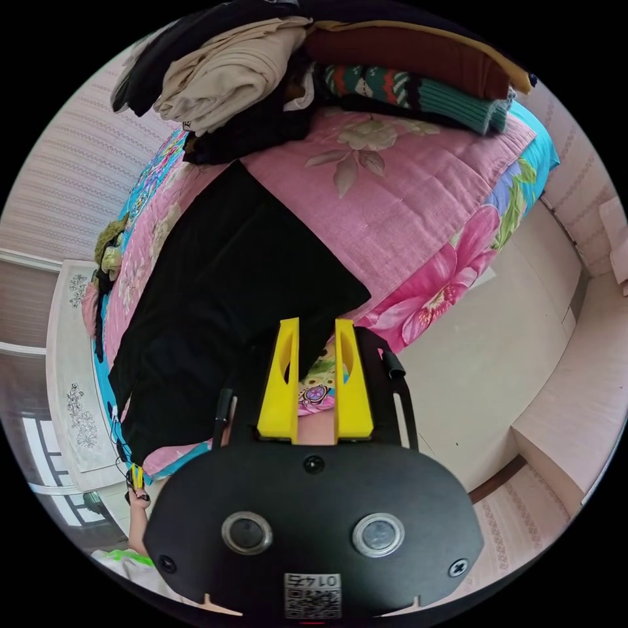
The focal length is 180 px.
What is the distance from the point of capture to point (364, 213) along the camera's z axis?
16.4 centimetres

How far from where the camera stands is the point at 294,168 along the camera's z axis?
0.198 metres

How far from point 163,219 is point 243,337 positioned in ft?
1.522

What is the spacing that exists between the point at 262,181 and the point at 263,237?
105 millimetres

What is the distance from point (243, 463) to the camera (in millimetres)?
43

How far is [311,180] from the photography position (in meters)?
0.186

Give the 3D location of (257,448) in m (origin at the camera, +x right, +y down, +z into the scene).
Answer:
(-0.018, 0.039, 0.047)

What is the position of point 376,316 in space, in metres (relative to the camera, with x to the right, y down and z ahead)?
(0.062, -0.004, 0.180)

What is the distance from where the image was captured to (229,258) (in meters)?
0.222

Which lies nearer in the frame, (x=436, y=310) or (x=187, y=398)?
(x=436, y=310)

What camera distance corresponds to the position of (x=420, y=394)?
1.996 ft

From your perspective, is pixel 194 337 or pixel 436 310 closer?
pixel 436 310

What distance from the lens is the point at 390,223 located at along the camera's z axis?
15.8cm

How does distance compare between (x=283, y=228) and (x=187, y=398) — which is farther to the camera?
(x=187, y=398)

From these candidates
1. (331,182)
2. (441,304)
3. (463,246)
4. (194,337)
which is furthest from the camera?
(194,337)

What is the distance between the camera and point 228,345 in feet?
0.730

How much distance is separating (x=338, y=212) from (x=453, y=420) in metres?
0.832

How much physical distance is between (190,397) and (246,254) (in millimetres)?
244

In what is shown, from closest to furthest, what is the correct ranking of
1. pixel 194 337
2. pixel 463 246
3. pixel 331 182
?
pixel 463 246
pixel 331 182
pixel 194 337

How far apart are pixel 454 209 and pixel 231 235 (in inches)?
10.94

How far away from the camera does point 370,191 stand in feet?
0.533

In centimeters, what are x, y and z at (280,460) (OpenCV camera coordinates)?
(-1.0, 4.1, 4.5)

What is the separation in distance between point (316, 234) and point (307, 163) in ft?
0.394
